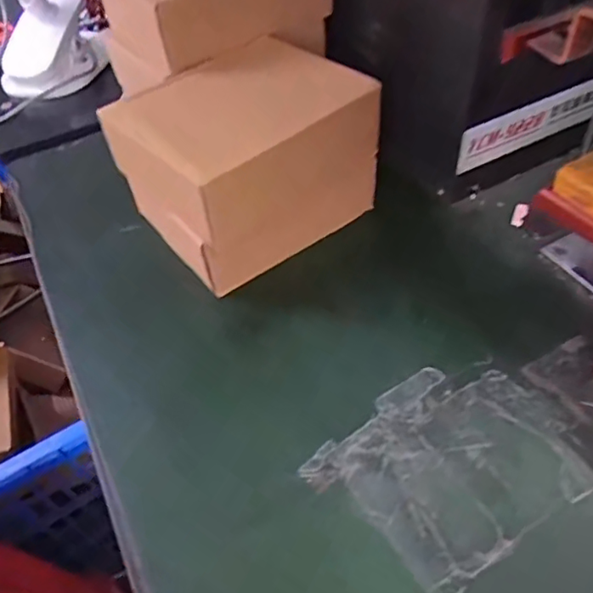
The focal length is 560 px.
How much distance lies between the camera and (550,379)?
35.7cm

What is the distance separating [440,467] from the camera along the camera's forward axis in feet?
1.054

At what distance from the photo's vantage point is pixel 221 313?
0.418 meters

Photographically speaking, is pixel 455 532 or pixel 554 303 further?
pixel 554 303

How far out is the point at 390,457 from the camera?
329mm

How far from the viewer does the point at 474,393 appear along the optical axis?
1.157 feet

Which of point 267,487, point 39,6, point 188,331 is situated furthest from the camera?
point 39,6

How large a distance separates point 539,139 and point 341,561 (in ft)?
1.235

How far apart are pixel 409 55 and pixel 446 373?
0.266 m

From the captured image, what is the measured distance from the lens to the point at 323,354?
1.243ft

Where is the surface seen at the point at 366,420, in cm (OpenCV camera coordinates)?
(4.4, 7.7, 34.7)

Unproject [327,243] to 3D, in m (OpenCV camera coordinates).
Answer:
(0.026, -0.045, 0.468)

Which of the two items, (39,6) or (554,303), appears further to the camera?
(39,6)

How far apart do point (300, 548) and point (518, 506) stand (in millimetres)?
121

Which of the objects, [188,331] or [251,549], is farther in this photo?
[188,331]

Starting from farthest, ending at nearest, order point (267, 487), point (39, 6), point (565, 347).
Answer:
point (39, 6) → point (565, 347) → point (267, 487)

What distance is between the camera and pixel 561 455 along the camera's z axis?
1.051 feet

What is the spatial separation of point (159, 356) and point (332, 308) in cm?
13.2

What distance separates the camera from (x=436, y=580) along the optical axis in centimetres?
28.3

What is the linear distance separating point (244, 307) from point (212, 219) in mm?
87

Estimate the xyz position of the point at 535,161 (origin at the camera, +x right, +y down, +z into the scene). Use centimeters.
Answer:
(21.1, -11.9, 49.0)

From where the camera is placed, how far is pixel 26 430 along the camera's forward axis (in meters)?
0.789

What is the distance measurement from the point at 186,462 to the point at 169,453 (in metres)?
0.013
